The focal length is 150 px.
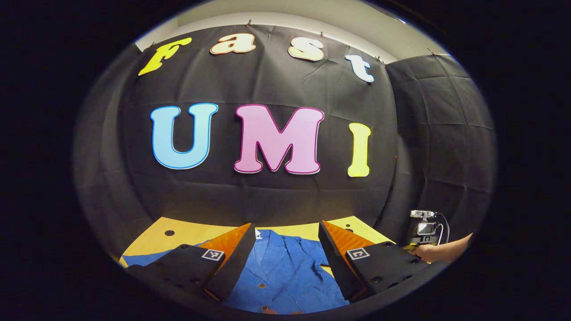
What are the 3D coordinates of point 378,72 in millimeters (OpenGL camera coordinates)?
(675, 742, -641)

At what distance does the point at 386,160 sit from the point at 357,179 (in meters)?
0.281

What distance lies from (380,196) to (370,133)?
0.493 meters

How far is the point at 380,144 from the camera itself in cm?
70.6

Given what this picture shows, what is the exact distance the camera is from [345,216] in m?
0.758

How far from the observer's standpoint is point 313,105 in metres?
0.589

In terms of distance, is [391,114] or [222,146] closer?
[222,146]

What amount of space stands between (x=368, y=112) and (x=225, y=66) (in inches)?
30.92

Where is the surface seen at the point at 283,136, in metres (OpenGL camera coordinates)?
(-0.005, 0.128, -0.576)

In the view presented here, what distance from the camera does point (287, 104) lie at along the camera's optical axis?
561 millimetres

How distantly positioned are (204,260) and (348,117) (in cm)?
76.6

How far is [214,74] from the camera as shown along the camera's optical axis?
0.446 metres

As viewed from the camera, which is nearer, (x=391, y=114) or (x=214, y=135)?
(x=214, y=135)

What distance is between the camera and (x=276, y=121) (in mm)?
565

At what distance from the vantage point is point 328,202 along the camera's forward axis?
2.317 ft

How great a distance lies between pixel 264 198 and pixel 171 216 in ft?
1.765

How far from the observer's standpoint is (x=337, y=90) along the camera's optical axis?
1.964ft

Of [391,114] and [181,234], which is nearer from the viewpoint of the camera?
[181,234]

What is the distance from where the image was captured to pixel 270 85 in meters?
0.522

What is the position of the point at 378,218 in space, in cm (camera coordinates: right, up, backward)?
(68.1, -45.3, -79.3)

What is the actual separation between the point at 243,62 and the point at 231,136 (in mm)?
400
